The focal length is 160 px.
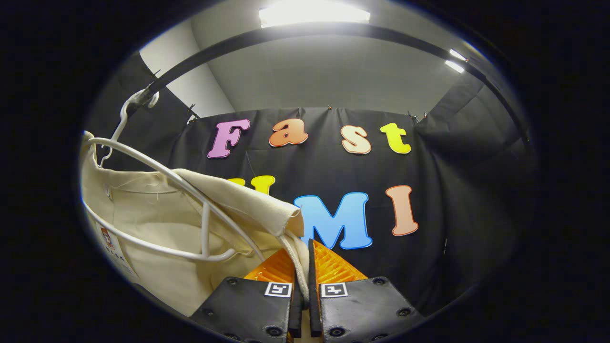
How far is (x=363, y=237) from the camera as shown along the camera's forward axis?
0.553 meters

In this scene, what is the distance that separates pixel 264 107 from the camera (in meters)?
2.618

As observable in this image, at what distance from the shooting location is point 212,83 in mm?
1792

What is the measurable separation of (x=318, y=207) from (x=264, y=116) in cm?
76.4

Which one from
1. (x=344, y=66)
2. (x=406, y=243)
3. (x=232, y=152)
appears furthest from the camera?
(x=344, y=66)

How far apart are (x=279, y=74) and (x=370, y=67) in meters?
1.430

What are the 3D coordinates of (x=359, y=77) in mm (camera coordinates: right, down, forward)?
(839, -1773, 1854)

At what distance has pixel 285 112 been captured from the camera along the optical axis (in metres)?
0.954

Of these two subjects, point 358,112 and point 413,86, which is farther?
point 413,86

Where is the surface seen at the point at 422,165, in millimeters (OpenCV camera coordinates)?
(666, -66, 685)

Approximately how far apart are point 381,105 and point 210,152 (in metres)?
2.870

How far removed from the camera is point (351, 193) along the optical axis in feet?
2.138

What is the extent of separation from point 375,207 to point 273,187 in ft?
1.559

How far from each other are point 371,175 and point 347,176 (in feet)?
0.413

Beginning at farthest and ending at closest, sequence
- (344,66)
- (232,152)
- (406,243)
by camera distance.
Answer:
1. (344,66)
2. (232,152)
3. (406,243)

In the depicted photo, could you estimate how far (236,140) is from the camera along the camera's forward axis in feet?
2.780

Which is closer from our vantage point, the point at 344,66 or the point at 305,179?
the point at 305,179

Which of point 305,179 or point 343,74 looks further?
point 343,74

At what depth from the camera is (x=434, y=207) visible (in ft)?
1.801

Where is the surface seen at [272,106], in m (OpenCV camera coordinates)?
(-0.652, -1.490, 2.588)

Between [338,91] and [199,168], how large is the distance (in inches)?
96.73

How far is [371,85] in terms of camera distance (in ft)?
6.410

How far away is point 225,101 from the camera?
2.327 m
